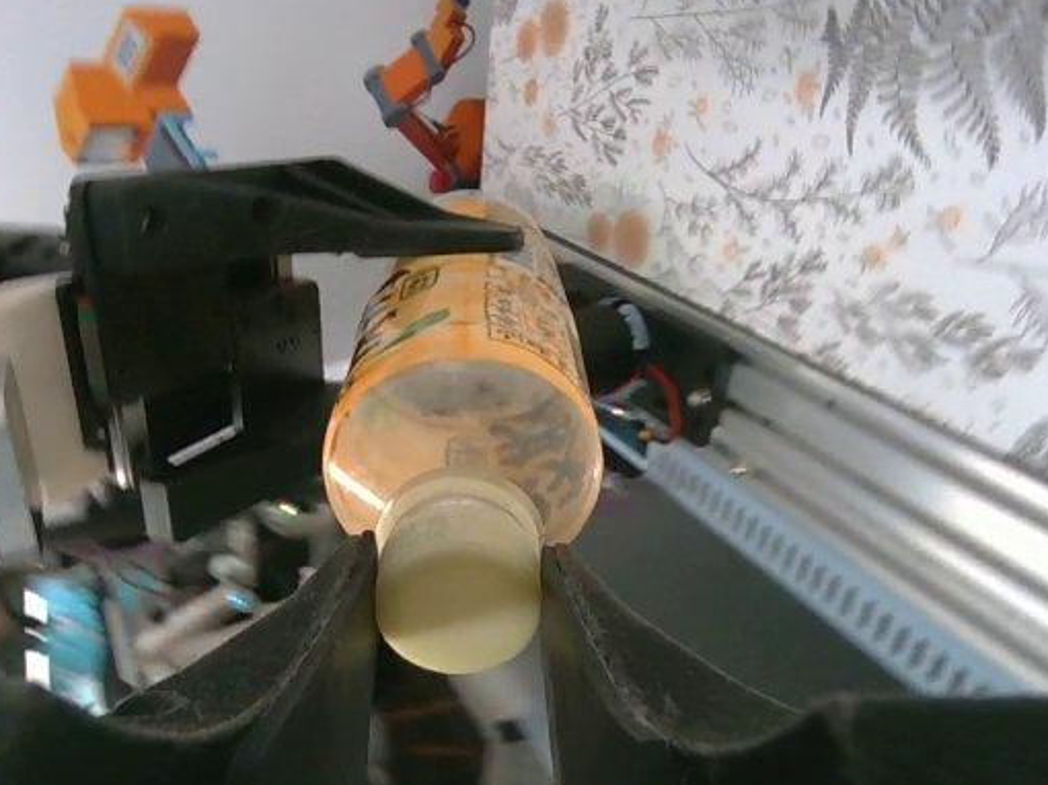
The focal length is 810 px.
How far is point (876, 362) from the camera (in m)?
0.403
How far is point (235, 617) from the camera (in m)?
1.345
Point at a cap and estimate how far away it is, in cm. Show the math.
Position in the image: (459, 535)
Edges: (459, 469), (459, 673)
Apparent size = 673 - 469 = 204 px
Actual size ≈ 3.6 cm
Depth = focal length · actual size / apparent size = 810 · 3.6 / 204 = 14.3 cm
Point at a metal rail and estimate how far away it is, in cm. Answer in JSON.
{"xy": [952, 564], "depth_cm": 38.4}
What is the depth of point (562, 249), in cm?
63.0
